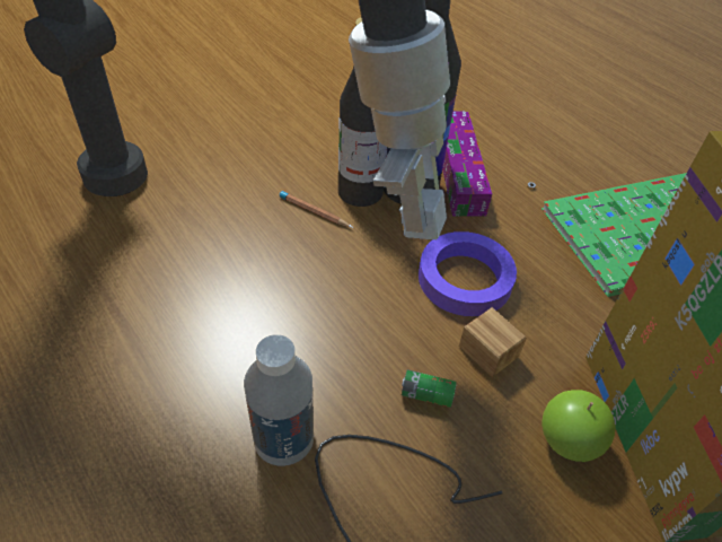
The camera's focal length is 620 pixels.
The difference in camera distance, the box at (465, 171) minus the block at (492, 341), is 18 centimeters.
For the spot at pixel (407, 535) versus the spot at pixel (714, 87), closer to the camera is the spot at pixel (407, 535).
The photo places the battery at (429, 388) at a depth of 60 centimeters.
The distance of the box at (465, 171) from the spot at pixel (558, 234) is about 14 centimeters.
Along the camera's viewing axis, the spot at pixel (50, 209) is 77 centimeters out.
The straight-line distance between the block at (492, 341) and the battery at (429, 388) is 8 centimeters.
